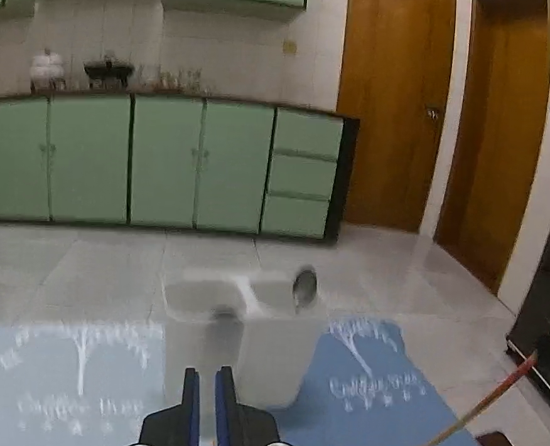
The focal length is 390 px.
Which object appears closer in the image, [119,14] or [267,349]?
[267,349]

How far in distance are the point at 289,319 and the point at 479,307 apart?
202.4 centimetres

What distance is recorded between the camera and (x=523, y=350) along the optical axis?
1.389 m

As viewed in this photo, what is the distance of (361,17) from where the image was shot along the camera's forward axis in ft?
7.793

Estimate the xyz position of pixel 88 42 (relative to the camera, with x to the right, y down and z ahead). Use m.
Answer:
(-1.140, -1.233, 2.115)

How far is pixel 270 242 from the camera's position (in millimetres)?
2218

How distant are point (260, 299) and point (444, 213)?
2785 mm

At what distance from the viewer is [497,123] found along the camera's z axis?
237.2 cm

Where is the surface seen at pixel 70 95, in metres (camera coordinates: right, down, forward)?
(-1.030, -0.711, 1.743)

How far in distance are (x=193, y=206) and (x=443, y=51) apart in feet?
7.249

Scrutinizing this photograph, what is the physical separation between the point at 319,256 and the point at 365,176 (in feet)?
2.999

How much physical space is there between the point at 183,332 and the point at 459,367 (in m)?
1.435

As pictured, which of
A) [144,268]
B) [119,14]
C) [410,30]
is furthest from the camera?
[410,30]

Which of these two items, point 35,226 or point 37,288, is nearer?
point 37,288

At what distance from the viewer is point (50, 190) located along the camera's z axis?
1.883 meters

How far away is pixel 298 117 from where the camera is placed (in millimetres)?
2000

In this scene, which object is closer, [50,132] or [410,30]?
[50,132]

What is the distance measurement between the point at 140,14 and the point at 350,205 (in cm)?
196.7

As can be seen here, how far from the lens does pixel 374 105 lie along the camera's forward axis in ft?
8.534

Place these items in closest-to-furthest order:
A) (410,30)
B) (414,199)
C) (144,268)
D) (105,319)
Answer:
(105,319)
(144,268)
(410,30)
(414,199)

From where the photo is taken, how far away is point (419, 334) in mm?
1560

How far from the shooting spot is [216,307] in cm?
34.2

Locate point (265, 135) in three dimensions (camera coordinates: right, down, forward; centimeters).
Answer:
(-4.1, -46.5, 200.3)
